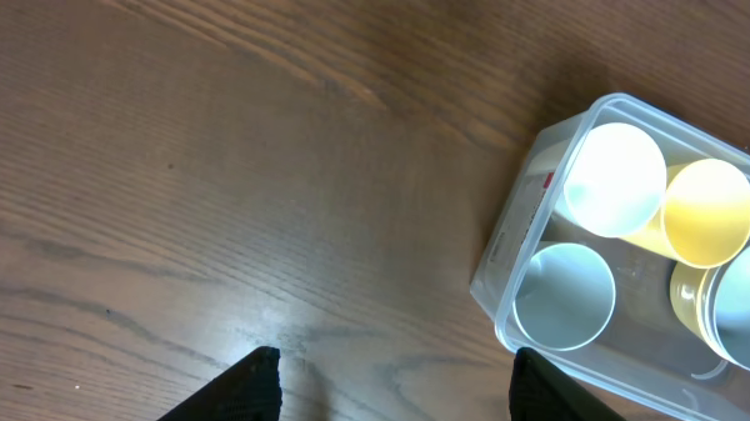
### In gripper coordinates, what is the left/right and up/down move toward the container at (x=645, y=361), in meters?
0.253 to the right and 0.222 down

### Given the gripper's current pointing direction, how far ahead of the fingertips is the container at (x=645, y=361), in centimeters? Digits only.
22.6

